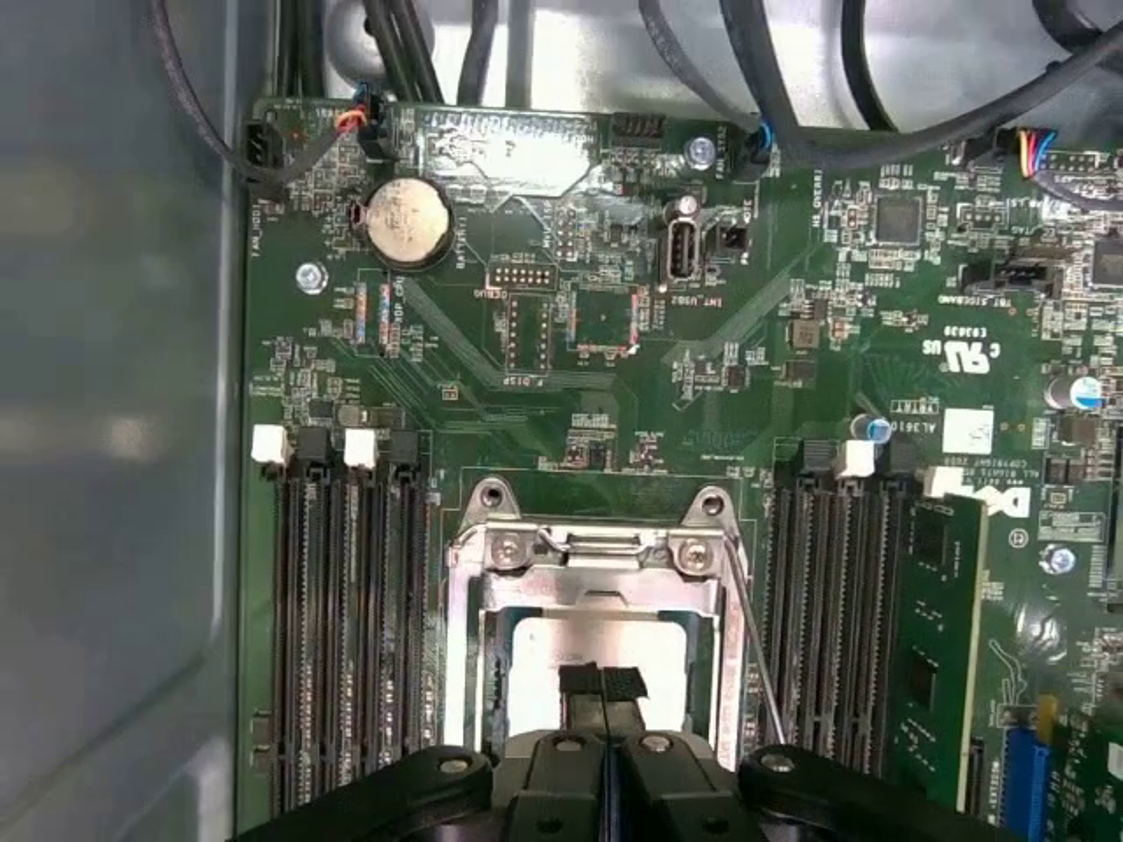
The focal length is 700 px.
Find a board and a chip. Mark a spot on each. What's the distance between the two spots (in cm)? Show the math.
Board: at (544, 360), depth: about 17.6 cm
Chip: at (899, 214), depth: about 17.8 cm
Gap across the image: about 9.9 cm
Depth gap = 17.8 - 17.6 = 0.2 cm
Distance = sqrt(gap across the image^2 + depth gap^2) = sqrt(9.9^2 + 0.2^2) = 9.9 cm
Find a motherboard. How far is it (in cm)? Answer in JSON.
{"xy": [579, 363], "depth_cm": 17.7}
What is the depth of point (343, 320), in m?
0.17
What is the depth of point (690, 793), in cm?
9.8
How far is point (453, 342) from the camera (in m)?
0.17
